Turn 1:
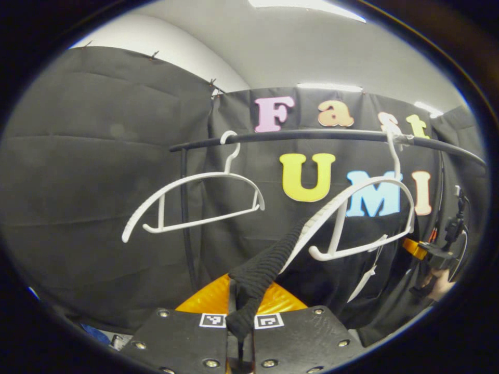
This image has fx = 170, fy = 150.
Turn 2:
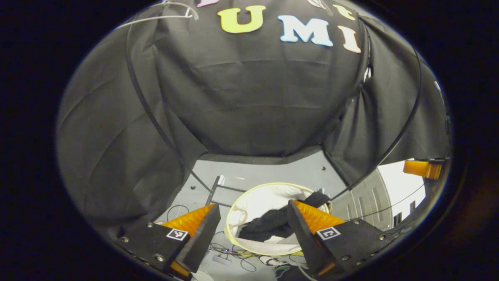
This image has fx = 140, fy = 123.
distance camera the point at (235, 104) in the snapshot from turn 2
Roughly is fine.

About 86 centimeters

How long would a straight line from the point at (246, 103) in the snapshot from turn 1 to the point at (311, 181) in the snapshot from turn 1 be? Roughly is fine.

About 79 centimeters

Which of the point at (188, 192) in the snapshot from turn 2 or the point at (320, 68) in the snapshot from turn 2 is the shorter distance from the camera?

The point at (320, 68) in the snapshot from turn 2

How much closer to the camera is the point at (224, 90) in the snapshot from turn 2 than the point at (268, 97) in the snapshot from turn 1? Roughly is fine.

25 centimeters

